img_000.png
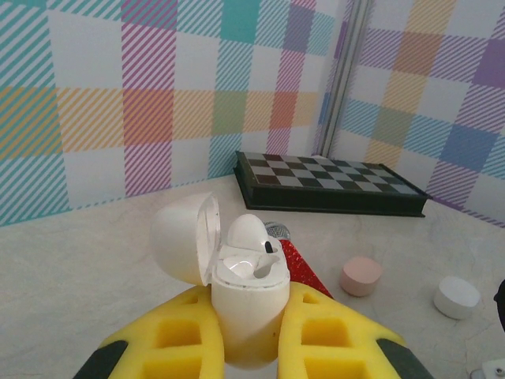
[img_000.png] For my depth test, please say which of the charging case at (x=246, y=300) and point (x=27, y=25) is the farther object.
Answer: point (x=27, y=25)
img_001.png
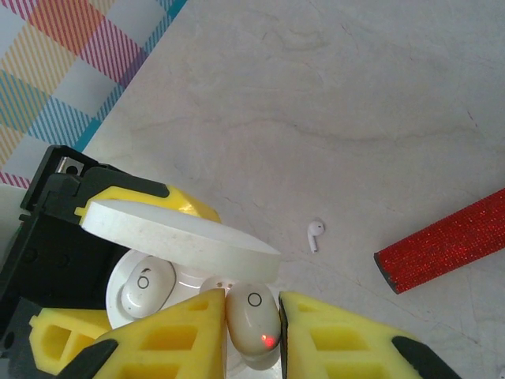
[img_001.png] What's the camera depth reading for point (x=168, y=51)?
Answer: 554 millimetres
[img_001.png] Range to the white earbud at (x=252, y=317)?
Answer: 81 millimetres
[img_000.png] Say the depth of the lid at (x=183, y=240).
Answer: 72 millimetres
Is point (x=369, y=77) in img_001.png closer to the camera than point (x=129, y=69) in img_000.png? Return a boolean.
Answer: true
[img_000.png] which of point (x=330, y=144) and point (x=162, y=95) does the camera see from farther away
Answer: point (x=330, y=144)
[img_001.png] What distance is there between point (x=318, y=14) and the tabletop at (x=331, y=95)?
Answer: 131 millimetres
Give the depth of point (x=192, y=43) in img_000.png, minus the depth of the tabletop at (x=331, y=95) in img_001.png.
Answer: 131 millimetres
